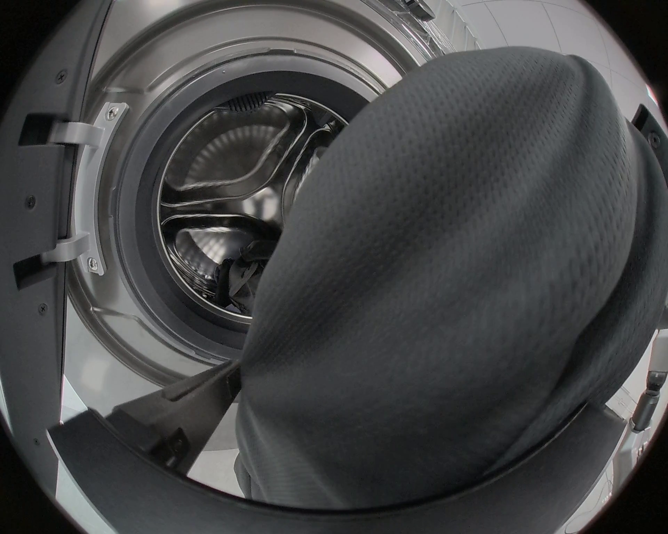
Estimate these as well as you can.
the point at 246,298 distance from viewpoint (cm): 27
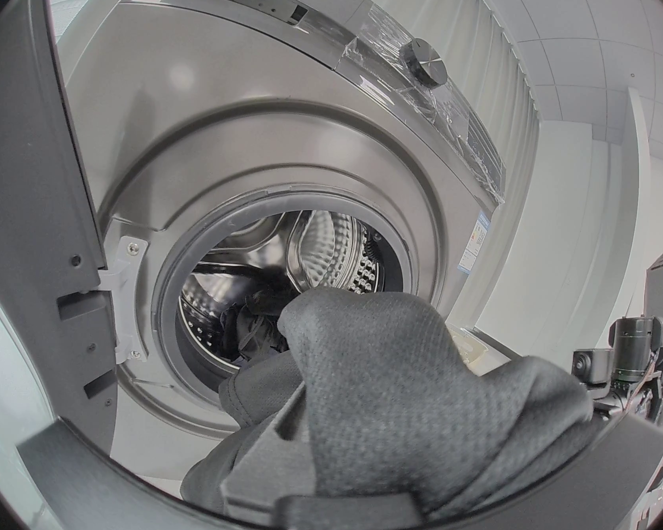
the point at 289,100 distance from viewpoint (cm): 13
